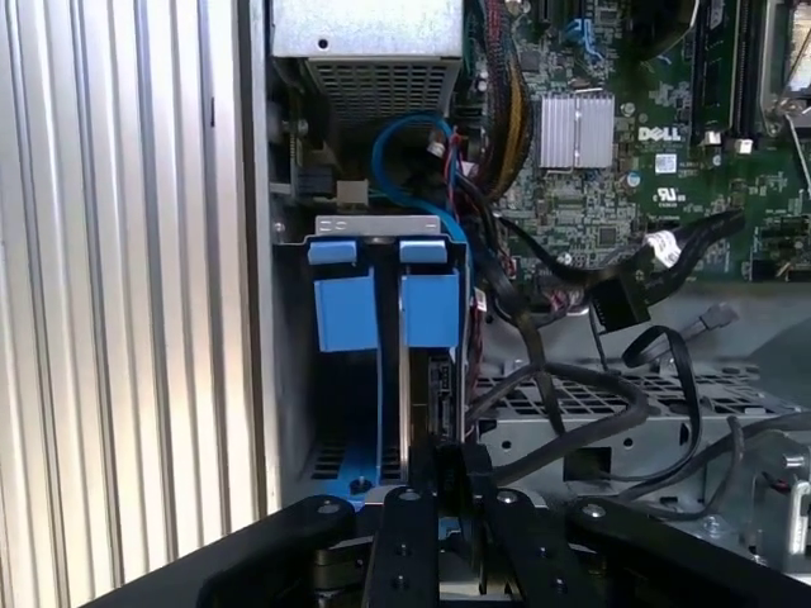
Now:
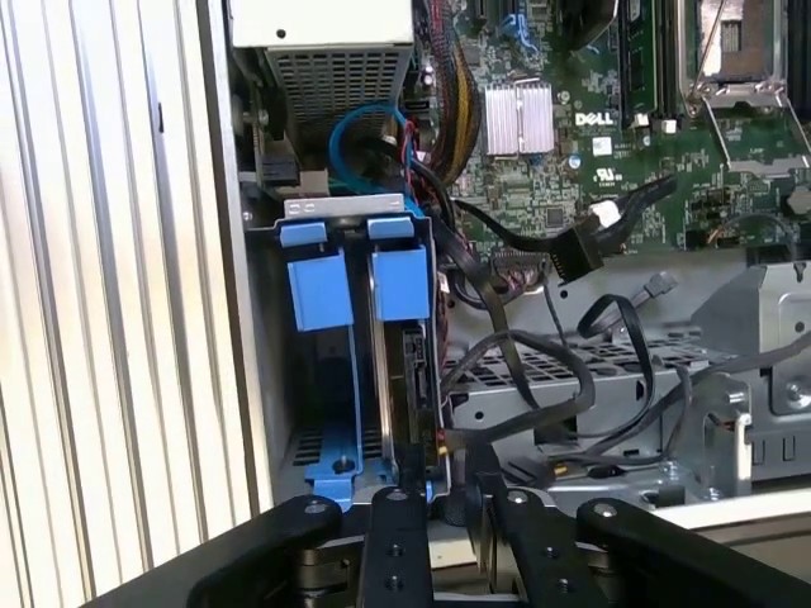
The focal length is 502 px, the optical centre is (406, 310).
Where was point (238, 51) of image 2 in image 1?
[278, 60]
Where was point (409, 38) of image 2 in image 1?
[458, 52]
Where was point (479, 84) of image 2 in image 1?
[537, 91]
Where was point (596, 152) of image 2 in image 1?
[658, 170]
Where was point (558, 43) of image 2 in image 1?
[626, 51]
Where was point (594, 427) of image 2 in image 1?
[630, 470]
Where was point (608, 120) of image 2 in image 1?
[676, 136]
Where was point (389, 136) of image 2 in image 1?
[437, 143]
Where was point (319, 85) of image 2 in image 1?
[363, 94]
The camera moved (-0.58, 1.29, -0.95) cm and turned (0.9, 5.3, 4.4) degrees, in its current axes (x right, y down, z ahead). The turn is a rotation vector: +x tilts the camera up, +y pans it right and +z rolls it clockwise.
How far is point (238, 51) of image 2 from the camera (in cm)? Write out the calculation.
Match in image 1: (278, 60)
Lens distortion: small
Without the rotation = (278, 60) rotated by (-0.9, -5.3, -4.4) degrees = (209, 75)
Parallax in x = 209 - 238 = -29 px
Pixels from centre = 209 - 406 = -197 px
Depth = (focal length · move right - pixels from centre · move ahead) / parallax = (502 · (-0.58) - (-197) · (-0.95)) / (-29) = (-291.16 - 187.15) / (-29) = -478.31 / (-29) = 16.5 cm
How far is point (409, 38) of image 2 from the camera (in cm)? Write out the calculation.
Match in image 1: (458, 52)
Lens distortion: small
Without the rotation = (458, 52) rotated by (-0.9, -5.3, -4.4) degrees = (392, 61)
Parallax in y = 61 - 38 = 23 px
Pixels from centre = 61 - 310 = -249 px
Depth = (focal length · move down - pixels from centre · move ahead) / parallax = (502 · 1.29 - (-249) · (-0.95)) / 23 = (647.58 - 236.55) / 23 = 411.03 / 23 = 17.9 cm
